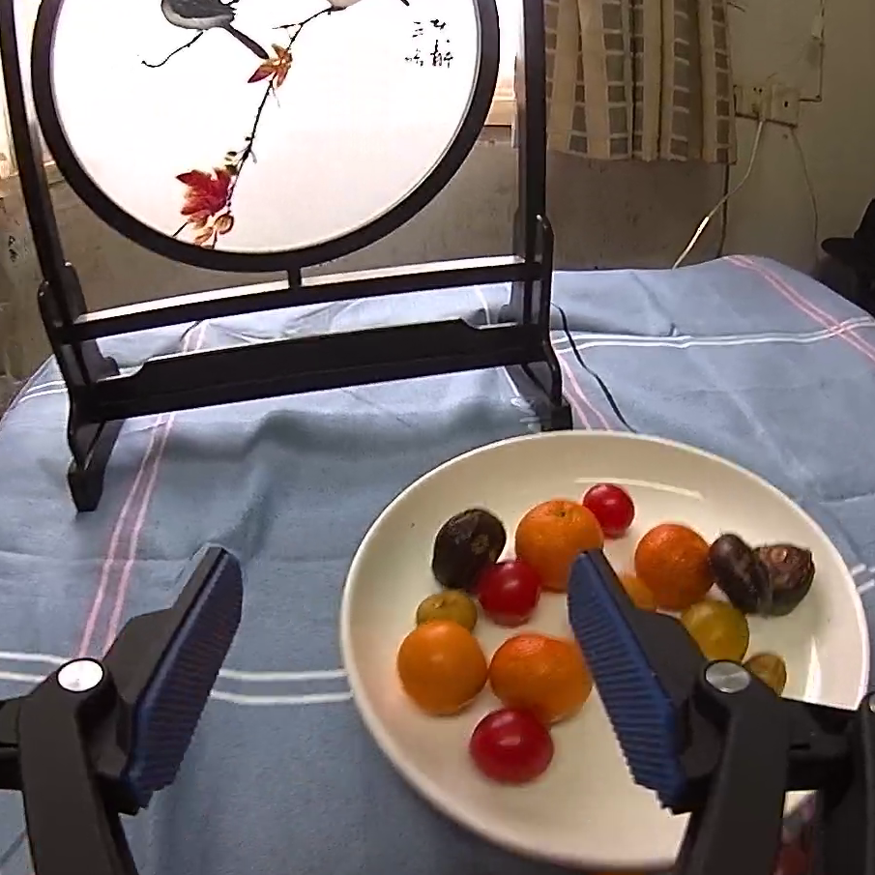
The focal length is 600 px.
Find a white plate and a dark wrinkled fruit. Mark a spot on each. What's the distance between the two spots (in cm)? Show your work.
White plate: at (581, 814), depth ≈ 18.2 cm
Dark wrinkled fruit: at (468, 543), depth ≈ 26.6 cm
Gap across the image ≈ 10.2 cm
Depth gap = 26.6 - 18.2 = 8.4 cm
Distance = √(gap across the image² + depth gap²) = √(10.2² + 8.4²) = 13.2 cm
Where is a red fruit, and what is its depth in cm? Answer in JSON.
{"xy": [510, 744], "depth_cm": 19.2}
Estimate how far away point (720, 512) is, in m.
0.308
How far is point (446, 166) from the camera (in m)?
0.374
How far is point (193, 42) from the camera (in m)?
0.293
